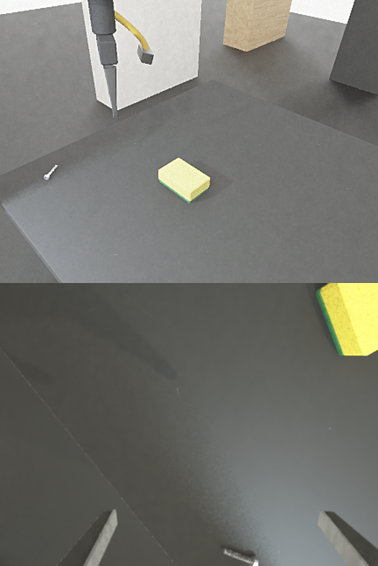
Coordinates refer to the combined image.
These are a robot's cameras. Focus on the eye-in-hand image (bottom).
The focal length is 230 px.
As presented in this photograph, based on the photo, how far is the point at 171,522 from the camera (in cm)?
27.4

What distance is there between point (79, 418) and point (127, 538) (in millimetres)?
1009

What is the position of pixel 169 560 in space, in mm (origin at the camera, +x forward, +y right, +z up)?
(1119, -94, -652)

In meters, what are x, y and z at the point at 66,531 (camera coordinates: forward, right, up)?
(1.058, -0.556, -0.486)

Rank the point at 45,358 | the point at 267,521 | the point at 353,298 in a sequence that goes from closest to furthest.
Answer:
1. the point at 353,298
2. the point at 45,358
3. the point at 267,521

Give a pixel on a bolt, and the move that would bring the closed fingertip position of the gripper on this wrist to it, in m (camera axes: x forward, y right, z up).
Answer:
(242, 557), offset (0.164, 0.051, -0.114)

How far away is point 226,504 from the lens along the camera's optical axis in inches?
10.58

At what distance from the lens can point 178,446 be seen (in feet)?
0.810

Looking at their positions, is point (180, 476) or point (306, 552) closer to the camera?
point (180, 476)

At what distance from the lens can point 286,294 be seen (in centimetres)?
20.8

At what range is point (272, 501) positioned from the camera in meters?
0.269

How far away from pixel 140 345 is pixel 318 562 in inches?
13.19

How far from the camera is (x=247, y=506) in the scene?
270mm

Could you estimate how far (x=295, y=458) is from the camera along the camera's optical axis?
10.00 inches

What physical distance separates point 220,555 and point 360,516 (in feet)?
0.567

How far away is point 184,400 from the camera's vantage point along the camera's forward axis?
233 millimetres

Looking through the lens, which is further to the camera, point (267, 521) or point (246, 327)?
point (267, 521)

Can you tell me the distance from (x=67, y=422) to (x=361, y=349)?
0.901 ft
